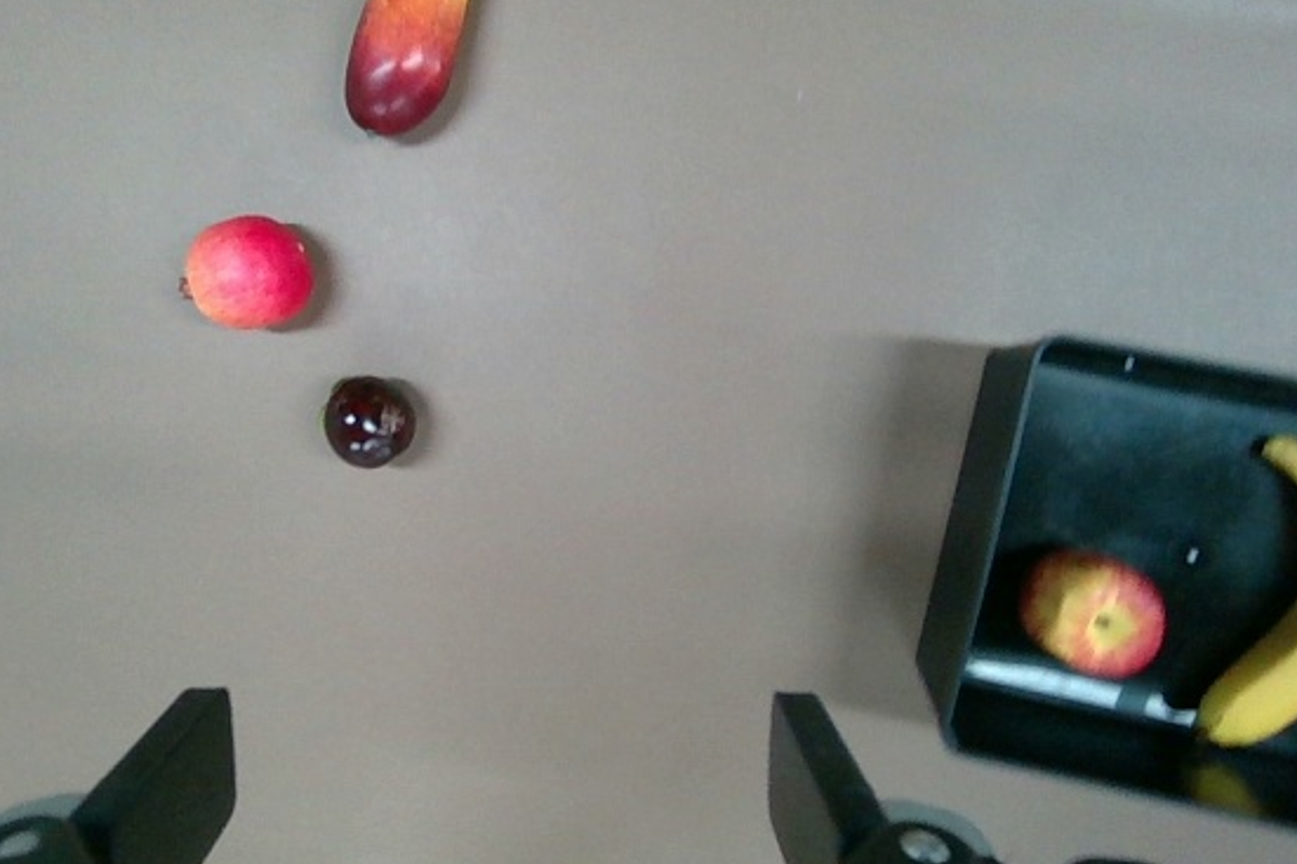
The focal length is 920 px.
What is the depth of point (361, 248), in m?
0.63
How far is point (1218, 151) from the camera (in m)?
0.55
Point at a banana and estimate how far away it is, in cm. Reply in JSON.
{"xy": [1262, 669], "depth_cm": 54.4}
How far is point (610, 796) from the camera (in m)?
0.64
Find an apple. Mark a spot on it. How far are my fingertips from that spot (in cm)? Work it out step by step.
Where the fingertips would meet: pixel (501, 738), depth ~ 16.4 cm
Apple: pixel (1093, 610), depth ~ 52.4 cm
Ahead = object depth - fingertip depth = 52.4 - 16.4 = 36.0 cm
Right of the fingertips ~ 32.0 cm
Down from the fingertips ~ 6.3 cm
Total distance = sqrt(ahead**2 + right**2 + down**2) = sqrt(36.0**2 + 32.0**2 + 6.3**2) = 48.6 cm
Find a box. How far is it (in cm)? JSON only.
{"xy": [987, 523], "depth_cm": 50.9}
